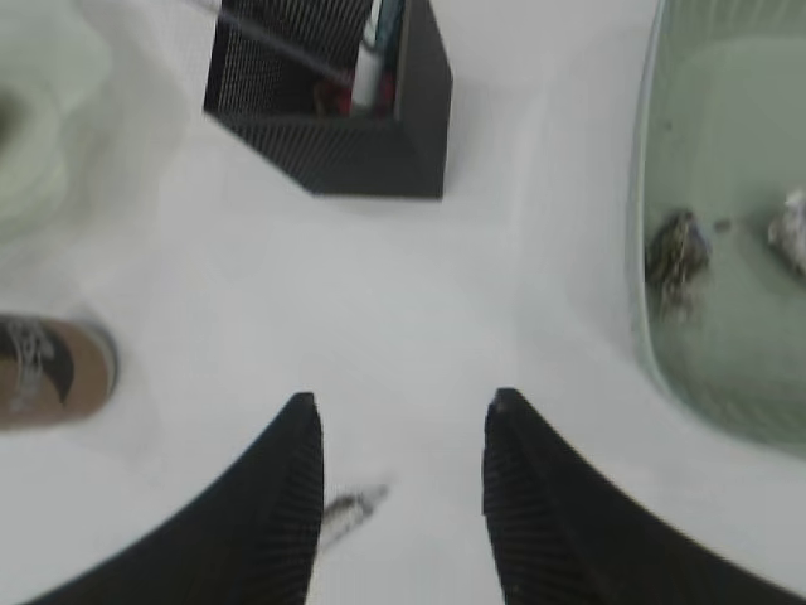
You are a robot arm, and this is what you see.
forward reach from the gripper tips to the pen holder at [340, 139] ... 13.4 cm
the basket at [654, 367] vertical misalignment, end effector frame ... 3.3 cm down
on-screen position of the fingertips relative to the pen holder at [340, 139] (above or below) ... below
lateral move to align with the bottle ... 15.6 cm left
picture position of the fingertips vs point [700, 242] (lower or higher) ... lower
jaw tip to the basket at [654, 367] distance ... 10.9 cm
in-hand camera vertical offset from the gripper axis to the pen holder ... 2.5 cm up
